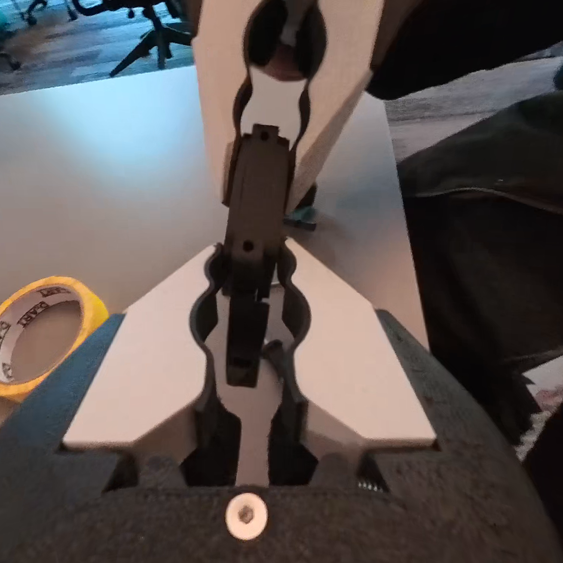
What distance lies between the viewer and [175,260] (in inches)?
11.83

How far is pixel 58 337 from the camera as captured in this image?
272mm

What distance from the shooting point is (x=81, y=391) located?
6.9cm

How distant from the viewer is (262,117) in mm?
395

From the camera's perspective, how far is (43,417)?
0.210ft

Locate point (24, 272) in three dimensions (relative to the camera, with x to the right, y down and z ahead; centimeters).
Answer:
(-25.0, -0.9, 31.4)

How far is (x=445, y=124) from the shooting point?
4.516 feet

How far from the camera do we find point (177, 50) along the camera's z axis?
6.450ft

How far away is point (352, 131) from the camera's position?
1.184ft

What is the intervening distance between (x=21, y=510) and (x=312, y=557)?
0.044 m

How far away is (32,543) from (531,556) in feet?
0.229

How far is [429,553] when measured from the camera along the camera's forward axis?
0.160 feet

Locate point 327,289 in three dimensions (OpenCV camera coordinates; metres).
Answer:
(0.013, 0.002, 0.105)

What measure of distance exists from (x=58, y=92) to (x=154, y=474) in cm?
63.7

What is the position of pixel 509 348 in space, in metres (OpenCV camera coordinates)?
(0.154, 0.045, 0.253)

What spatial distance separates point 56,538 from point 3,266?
0.373 meters
